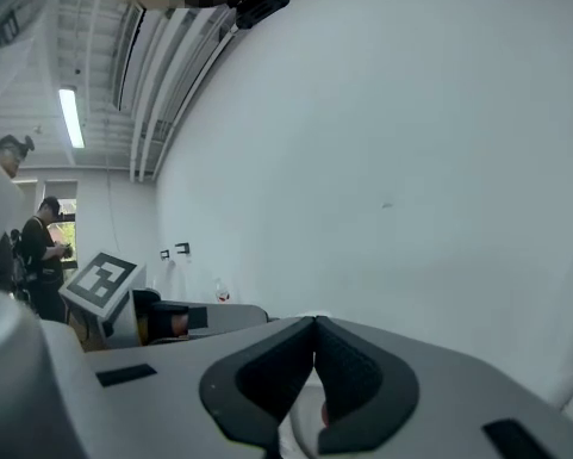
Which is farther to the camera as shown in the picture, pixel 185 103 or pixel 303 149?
pixel 185 103

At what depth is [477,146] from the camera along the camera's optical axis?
0.23 m

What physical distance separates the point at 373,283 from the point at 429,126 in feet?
1.39

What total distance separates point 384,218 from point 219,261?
0.98 meters

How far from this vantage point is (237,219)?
0.91 meters

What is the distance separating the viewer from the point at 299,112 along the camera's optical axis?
590mm

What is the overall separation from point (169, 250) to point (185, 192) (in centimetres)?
115.5

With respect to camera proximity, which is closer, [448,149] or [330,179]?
[448,149]

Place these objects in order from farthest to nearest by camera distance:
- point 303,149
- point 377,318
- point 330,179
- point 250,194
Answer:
point 250,194, point 303,149, point 330,179, point 377,318

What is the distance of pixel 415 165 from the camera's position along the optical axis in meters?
0.34

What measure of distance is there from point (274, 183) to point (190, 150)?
131.8 centimetres

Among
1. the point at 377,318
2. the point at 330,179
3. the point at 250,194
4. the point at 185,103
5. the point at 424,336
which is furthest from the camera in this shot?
the point at 185,103

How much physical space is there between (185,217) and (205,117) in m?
0.89

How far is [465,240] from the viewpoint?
0.27 m

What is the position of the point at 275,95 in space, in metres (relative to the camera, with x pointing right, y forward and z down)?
(-0.065, 0.685, -0.578)

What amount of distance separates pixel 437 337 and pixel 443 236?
255mm

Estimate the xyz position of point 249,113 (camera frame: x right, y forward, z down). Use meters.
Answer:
(-0.202, 0.823, -0.576)

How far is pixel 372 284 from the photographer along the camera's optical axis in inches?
16.99

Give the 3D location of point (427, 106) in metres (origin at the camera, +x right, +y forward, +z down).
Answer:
(0.326, 0.301, -0.305)

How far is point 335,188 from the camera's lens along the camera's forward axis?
0.50 metres

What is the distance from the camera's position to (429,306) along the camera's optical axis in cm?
32.3

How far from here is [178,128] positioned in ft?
6.49

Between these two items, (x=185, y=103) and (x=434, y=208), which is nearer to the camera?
(x=434, y=208)
